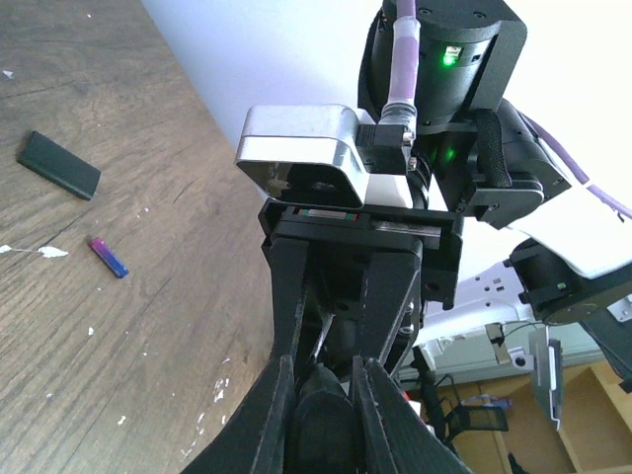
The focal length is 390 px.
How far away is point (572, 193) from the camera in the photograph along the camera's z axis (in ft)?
0.957

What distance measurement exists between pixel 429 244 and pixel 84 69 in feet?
1.425

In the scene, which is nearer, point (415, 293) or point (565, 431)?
point (415, 293)

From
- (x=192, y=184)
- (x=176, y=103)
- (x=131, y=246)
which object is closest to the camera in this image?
(x=131, y=246)

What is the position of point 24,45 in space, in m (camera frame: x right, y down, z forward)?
(-0.278, -0.183, 0.360)

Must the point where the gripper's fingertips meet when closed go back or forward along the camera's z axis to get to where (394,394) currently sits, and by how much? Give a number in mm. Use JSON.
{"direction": "back", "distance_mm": 21}

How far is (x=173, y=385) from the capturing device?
378 mm

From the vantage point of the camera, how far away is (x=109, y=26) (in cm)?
48.7

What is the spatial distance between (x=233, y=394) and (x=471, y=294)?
0.310 m

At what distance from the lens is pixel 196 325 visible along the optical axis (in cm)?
43.9

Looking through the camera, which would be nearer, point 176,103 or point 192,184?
point 192,184

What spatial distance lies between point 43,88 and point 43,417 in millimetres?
293

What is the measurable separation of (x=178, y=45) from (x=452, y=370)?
373.7cm

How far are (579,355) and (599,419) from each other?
575 millimetres

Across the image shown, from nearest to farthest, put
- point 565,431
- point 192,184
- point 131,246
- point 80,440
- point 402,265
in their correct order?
1. point 402,265
2. point 80,440
3. point 131,246
4. point 192,184
5. point 565,431

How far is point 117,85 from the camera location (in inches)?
18.12

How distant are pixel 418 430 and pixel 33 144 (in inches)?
15.14

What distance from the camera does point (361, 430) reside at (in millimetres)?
67

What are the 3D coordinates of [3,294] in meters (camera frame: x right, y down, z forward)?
(-0.223, 0.038, 0.269)

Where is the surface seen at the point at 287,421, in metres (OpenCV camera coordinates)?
(-0.006, 0.033, 0.071)

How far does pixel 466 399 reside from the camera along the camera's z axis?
366.8 centimetres

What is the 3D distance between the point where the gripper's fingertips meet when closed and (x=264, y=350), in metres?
0.476

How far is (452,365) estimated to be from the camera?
3.654 meters

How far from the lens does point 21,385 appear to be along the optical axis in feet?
0.851

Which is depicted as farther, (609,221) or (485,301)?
(485,301)

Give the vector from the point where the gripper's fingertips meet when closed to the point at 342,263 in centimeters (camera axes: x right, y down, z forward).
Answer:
(1.0, -2.4, 9.2)

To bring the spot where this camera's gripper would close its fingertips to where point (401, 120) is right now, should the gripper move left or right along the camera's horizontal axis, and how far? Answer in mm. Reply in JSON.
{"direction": "right", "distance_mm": 28}
